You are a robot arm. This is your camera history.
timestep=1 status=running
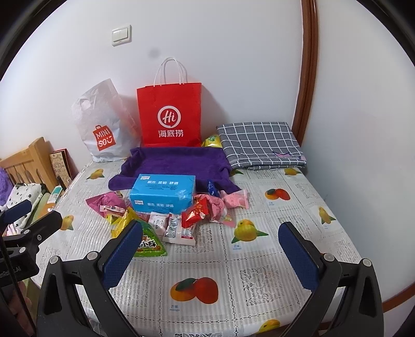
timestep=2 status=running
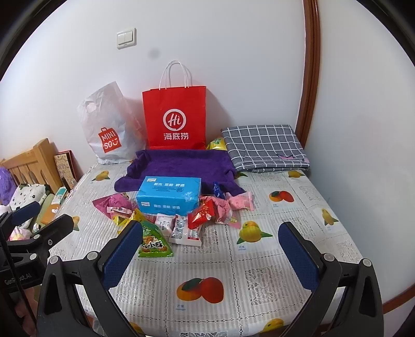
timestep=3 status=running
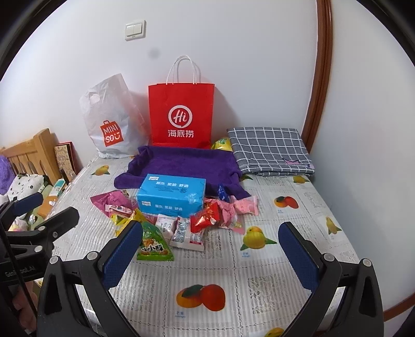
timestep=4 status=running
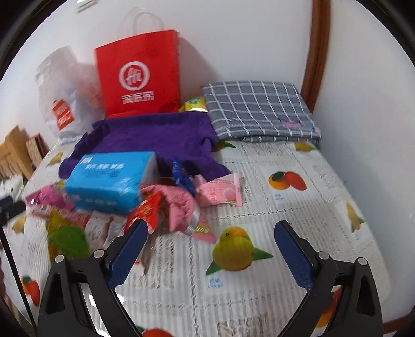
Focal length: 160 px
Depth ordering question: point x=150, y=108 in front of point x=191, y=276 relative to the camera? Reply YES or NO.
NO
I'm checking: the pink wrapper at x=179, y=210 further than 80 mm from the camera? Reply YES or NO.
YES
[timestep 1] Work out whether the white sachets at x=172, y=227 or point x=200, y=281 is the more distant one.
the white sachets at x=172, y=227
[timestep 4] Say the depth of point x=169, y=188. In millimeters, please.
around 193 mm
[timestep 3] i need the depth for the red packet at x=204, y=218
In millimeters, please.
around 313 mm
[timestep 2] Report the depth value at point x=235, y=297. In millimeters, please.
around 222 mm
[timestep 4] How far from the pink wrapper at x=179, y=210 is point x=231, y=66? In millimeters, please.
around 482 mm
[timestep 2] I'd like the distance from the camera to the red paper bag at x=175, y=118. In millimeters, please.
around 540 mm
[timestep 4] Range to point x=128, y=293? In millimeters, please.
around 134 mm
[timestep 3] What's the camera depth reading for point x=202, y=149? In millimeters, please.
around 587 mm
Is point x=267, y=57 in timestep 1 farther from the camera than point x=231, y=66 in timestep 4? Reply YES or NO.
YES
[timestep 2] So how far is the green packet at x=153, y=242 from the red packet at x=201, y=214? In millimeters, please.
around 115 mm
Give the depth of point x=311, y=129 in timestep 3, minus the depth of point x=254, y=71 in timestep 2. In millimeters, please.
90 mm
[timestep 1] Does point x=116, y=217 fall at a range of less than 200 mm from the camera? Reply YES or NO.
NO
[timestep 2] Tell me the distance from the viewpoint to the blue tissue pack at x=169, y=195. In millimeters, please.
around 358 mm
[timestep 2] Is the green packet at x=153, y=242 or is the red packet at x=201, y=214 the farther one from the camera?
the red packet
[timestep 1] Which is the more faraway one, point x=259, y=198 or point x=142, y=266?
point x=259, y=198
